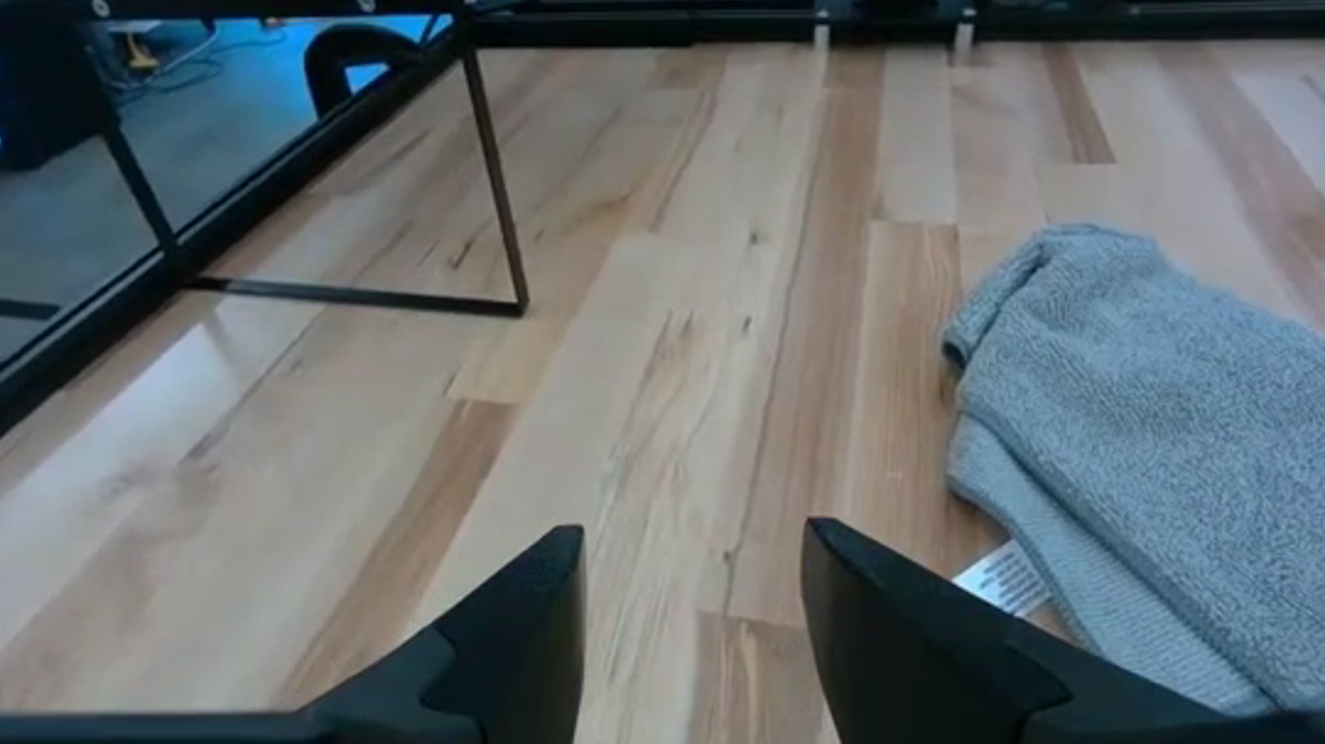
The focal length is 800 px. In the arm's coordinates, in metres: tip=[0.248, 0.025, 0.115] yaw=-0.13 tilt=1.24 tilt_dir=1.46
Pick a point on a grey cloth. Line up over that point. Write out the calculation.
Grey cloth: at (1198, 460)
Where the gripper would land: below the picture
Gap right in the picture ≈ 0.179 m
Gap up in the picture ≈ 0.123 m
Picture right, in the arm's axes = (cos(yaw), sin(yaw)) = (cos(-0.13), sin(-0.13)) = (0.992, -0.130)
Picture up, in the arm's axes = (-sin(yaw), cos(yaw)) = (0.130, 0.992)
Move = gap right × picture right + gap up × picture up = 0.179 × (0.992, -0.130) + 0.123 × (0.130, 0.992) = (0.194, 0.099) m
Goal = tip + move = (0.248, 0.025) + (0.194, 0.099) = (0.442, 0.124) m
Length of the move = √(0.194² + 0.099²) = 0.218 m
Already lined up (within 0.02 m)? 0.218 ≥ 0.02, so no
